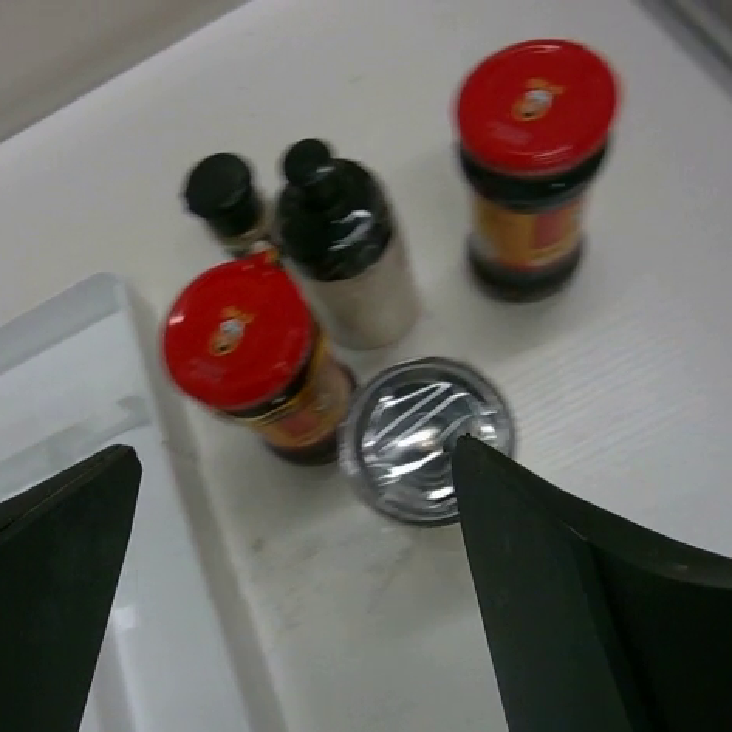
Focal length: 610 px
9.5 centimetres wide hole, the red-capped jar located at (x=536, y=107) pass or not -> yes
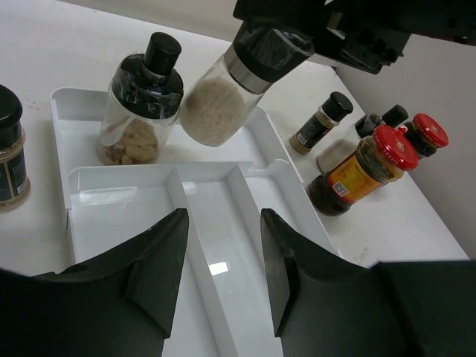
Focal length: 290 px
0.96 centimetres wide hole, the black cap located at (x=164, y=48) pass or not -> no
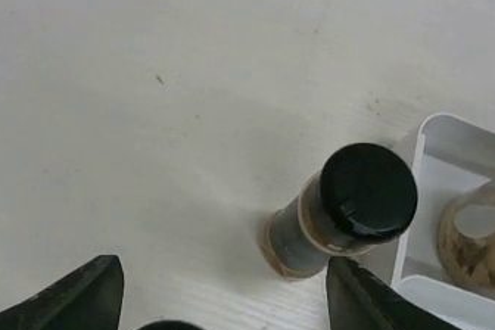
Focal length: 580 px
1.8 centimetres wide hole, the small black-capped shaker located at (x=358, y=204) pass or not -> no
